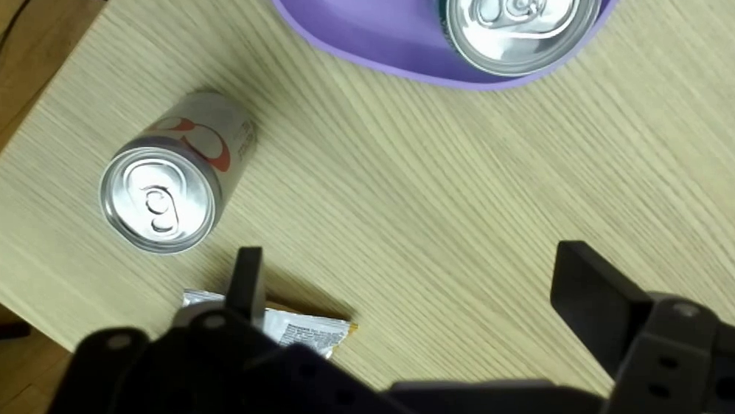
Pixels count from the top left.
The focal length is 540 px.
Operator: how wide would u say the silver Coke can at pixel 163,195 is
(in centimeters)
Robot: It measures about 5.0 cm.
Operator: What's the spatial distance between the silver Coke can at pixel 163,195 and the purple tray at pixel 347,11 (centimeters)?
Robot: roughly 14.6 cm
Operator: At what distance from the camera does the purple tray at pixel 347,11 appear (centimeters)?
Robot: It's roughly 29.9 cm from the lens.
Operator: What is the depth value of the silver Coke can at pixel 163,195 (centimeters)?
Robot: Roughly 24.2 cm.
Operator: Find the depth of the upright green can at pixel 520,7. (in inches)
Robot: 7.5 in, roughly.
